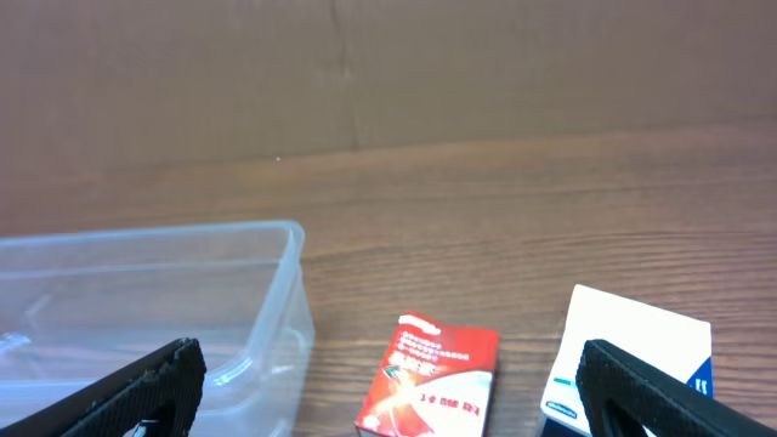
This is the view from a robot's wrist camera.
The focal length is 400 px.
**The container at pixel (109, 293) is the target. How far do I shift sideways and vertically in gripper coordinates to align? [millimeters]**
Left by 237 mm, down by 127 mm.

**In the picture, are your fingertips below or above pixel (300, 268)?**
Below.

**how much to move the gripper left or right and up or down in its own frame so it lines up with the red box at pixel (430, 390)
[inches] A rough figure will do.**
Right by 1 in, down by 5 in.

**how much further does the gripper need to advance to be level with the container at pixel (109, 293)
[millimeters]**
204 mm.

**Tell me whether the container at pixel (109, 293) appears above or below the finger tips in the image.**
Above.

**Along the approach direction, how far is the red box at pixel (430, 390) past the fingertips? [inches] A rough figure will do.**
4 in.

